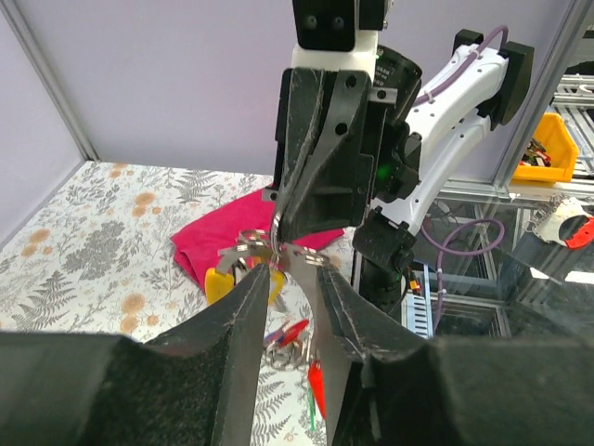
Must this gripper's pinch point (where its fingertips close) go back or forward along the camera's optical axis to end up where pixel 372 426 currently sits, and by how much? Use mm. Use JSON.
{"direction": "back", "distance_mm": 92}

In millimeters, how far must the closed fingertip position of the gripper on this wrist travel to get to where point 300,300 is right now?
478

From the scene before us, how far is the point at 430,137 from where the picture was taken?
394 mm

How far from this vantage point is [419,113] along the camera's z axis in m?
0.401

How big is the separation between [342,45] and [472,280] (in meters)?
0.530

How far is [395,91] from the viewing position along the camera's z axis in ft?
0.771

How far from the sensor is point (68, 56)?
2.552 ft

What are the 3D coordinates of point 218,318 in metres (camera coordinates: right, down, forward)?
(-0.020, 0.022, 0.088)

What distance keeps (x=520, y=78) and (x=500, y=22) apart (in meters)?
0.231

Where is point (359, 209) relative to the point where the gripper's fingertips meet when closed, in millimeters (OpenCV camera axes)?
(45, -31, 96)

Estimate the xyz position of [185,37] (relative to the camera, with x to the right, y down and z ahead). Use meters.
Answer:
(-0.226, -0.376, 0.707)

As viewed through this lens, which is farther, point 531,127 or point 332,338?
point 531,127

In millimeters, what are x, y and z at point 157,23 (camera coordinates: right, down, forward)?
(-278, -399, 698)

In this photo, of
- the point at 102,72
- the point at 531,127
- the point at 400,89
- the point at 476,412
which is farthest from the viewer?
the point at 102,72

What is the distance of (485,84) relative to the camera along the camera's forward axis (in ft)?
1.422

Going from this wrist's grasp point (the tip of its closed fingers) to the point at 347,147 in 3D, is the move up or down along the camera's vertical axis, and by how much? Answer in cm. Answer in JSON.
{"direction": "up", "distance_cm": 7.1}

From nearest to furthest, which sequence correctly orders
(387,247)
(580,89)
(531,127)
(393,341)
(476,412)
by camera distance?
1. (476,412)
2. (393,341)
3. (387,247)
4. (531,127)
5. (580,89)

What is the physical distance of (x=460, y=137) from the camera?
50.2 centimetres

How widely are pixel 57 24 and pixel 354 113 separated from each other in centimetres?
81.6

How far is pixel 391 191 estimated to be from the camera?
36.5cm

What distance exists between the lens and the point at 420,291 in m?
0.623

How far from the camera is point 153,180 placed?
857mm

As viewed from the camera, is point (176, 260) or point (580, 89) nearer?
point (176, 260)

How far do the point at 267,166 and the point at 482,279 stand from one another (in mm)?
536

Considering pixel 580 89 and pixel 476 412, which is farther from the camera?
pixel 580 89

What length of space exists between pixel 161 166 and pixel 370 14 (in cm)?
84.2

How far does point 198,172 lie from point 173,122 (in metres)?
0.130
